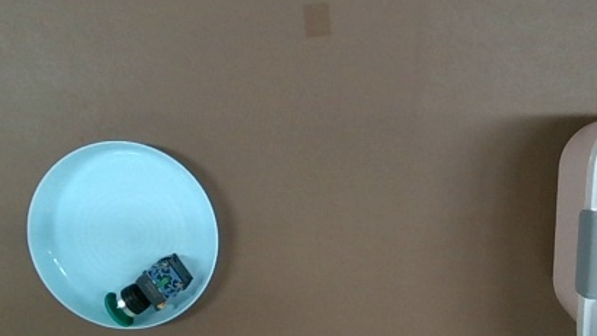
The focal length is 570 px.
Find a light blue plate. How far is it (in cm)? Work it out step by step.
Position in the image: (118, 205)
Edges: (28, 234), (217, 234)
Span in pixels = 217 − 28 = 189 px
True span ≈ 18.4 cm
Distance from the camera = focal length × true span / span in pixels = 570 × 18.4 / 189 = 55.5 cm
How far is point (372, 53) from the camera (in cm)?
53.0
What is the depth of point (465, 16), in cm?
52.3
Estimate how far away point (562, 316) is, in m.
0.571
